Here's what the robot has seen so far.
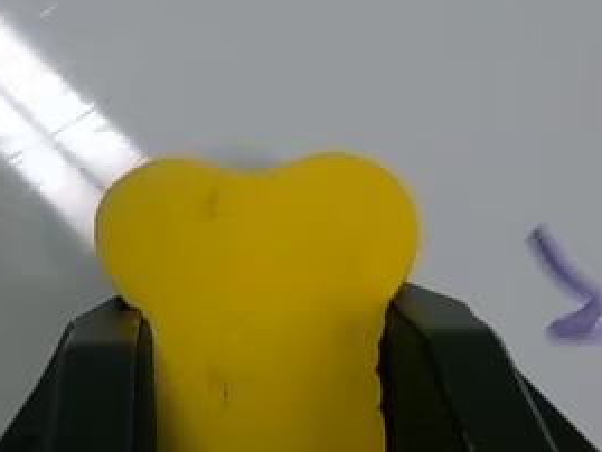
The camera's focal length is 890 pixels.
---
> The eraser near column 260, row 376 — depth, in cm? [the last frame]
9 centimetres.
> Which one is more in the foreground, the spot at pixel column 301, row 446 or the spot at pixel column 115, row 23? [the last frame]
The spot at pixel column 301, row 446.
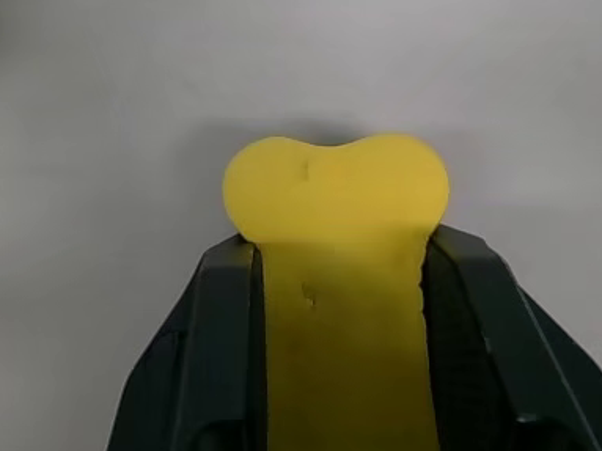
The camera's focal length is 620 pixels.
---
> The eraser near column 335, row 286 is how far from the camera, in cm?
9 centimetres.
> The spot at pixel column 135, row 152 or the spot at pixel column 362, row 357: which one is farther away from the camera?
The spot at pixel column 135, row 152.
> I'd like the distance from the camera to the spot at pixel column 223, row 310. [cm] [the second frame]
7 centimetres.
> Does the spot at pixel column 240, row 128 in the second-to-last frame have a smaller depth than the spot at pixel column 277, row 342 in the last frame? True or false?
False.
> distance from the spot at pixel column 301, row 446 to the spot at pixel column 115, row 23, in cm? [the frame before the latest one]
7 centimetres.
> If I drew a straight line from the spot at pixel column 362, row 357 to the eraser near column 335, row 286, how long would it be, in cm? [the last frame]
1 centimetre.
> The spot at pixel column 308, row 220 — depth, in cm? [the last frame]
9 centimetres.
